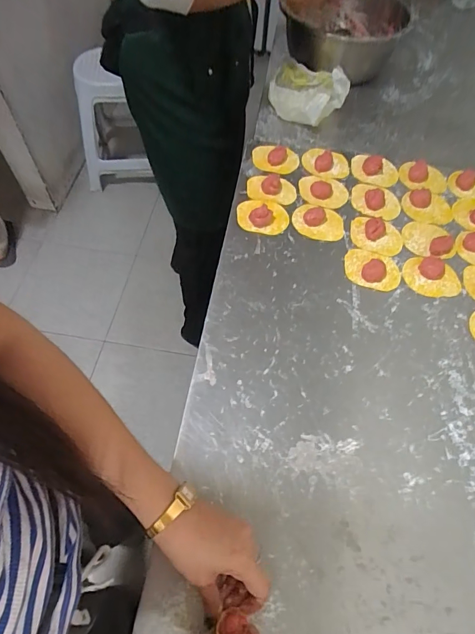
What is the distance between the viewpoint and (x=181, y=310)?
1.45m

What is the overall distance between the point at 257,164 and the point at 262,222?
15.5 cm

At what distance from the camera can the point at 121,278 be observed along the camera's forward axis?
1551mm

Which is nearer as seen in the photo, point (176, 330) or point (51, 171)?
point (176, 330)

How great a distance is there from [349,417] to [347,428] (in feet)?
0.05

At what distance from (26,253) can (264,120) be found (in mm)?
1220

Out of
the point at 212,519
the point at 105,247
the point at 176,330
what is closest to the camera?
the point at 212,519

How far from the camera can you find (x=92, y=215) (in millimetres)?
1690

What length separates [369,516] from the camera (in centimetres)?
44.7

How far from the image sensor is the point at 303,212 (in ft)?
2.18

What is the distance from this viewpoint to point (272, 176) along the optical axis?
70.9cm

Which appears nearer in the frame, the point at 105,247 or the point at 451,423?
the point at 451,423

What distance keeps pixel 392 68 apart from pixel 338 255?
52.2 centimetres

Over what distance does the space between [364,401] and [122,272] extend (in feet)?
4.07

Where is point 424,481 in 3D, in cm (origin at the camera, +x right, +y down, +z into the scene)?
(22.0, 19.3, 46.9)

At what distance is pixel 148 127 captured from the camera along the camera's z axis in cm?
90.3

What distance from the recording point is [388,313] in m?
0.59

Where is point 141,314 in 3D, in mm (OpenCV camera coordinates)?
(-358, -9, 1492)

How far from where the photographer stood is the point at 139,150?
1816 mm

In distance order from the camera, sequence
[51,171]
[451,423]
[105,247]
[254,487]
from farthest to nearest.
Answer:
[51,171]
[105,247]
[451,423]
[254,487]

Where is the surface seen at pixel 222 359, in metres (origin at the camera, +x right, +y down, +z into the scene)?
(-0.021, 0.057, 0.540)

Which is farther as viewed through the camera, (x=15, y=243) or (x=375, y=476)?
(x=15, y=243)

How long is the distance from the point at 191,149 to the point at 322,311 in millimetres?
537
